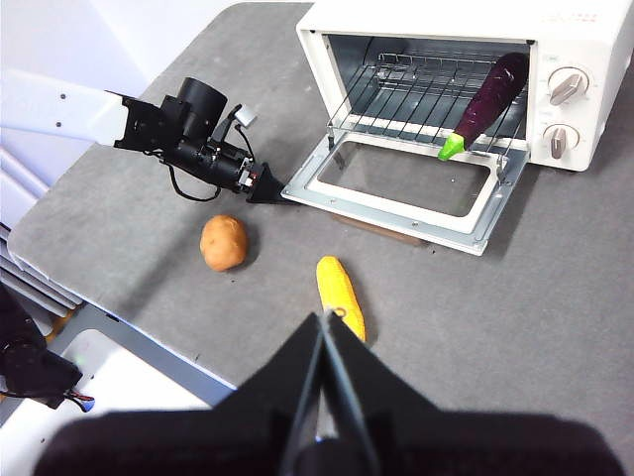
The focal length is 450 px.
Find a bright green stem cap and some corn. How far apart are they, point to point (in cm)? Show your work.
Bright green stem cap: at (454, 144), depth ~ 51.9 cm
Corn: at (338, 297), depth ~ 51.6 cm
Gap across the image ~ 22.3 cm
Depth gap = 51.9 - 51.6 = 0.3 cm
Total distance = sqrt(gap across the image**2 + depth gap**2) = sqrt(22.3**2 + 0.3**2) = 22.3 cm
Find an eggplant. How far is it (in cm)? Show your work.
Location: (505, 81)
Edge pixels: (457, 153), (523, 54)
Span in the image = sqrt((523 - 457)**2 + (153 - 54)**2) = 119 px
Physical span ~ 14.1 cm
Distance from the camera = focal length * physical span / span in the image = 450 * 14.1 / 119 = 53.3 cm
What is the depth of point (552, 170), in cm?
57.4
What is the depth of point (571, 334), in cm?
45.7
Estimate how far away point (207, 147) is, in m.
0.587
